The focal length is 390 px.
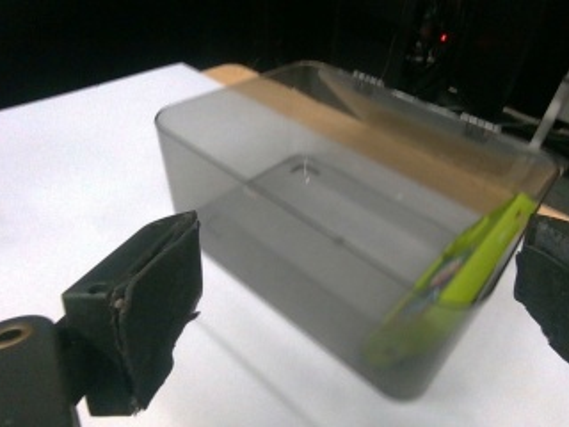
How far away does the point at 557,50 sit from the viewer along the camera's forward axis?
1269 mm

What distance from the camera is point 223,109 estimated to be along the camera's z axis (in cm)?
30.6

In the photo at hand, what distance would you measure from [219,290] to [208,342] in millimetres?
40

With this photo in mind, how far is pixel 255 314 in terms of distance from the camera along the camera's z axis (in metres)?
0.264

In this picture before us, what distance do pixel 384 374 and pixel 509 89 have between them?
1538 millimetres

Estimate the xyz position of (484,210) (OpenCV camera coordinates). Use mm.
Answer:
(162, -2, 300)

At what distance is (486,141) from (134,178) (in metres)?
0.305

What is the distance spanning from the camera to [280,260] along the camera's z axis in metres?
0.229

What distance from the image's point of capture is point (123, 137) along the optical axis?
16.66 inches

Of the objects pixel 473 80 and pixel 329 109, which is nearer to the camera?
pixel 329 109

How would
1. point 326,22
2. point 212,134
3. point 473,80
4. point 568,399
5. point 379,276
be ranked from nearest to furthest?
point 379,276
point 568,399
point 212,134
point 326,22
point 473,80

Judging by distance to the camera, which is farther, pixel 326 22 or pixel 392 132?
pixel 326 22

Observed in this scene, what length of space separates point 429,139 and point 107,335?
29.3 cm

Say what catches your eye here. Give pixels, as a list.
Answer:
- green card [466, 267]

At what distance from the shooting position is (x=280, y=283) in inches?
9.52

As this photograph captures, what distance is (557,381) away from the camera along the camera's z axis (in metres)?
0.229

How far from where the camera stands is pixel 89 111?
0.463 metres

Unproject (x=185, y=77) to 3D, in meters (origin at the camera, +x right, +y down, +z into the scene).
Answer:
(-0.135, -0.188, 0.546)
